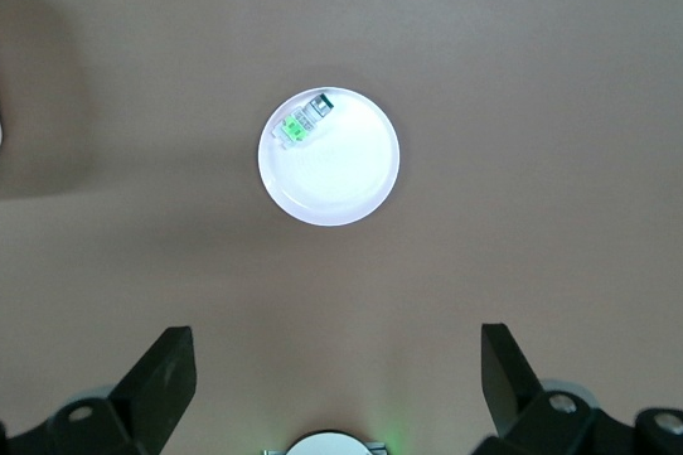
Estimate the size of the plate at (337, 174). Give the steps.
Actual size ≈ 18.4 cm
Edge pixels: (258, 156), (398, 156)
Size in pixels = 398 - 258 = 140 px
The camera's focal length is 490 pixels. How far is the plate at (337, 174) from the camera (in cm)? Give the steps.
Distance from the camera = focal length · actual size / size in pixels = 490 · 18.4 / 140 = 64.4 cm
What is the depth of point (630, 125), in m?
0.673
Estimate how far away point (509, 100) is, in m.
0.657
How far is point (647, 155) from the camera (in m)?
0.682
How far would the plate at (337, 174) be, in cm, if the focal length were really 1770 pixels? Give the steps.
Distance from the camera = focal length · actual size / size in pixels = 1770 · 18.4 / 140 = 232.6 cm
